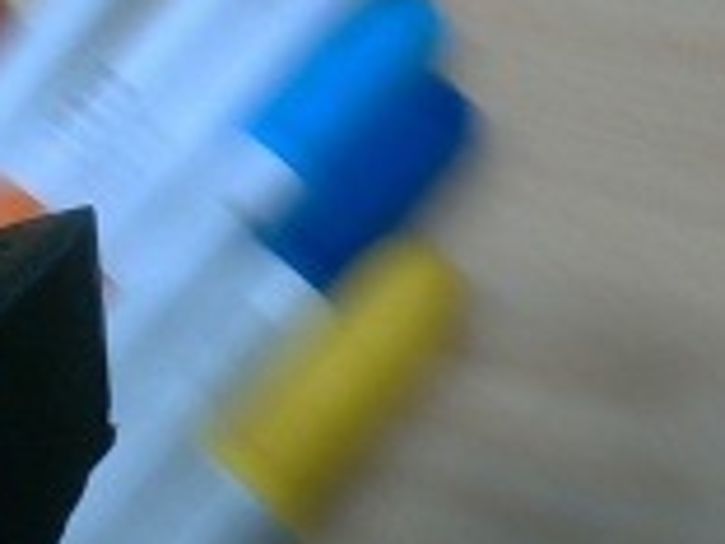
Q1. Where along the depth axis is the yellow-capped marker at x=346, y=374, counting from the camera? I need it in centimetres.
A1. Its depth is about 14.8 cm.

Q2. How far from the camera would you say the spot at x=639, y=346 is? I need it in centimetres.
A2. Depth: 16.4 cm.

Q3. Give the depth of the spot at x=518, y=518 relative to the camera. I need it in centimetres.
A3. Estimated at 15.2 cm.

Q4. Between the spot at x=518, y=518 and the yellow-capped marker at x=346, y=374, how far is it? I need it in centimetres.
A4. Somewhere around 3.4 cm.

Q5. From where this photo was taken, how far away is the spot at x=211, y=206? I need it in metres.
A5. It's 0.166 m away.

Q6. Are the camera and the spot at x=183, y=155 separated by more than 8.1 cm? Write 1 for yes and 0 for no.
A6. 1

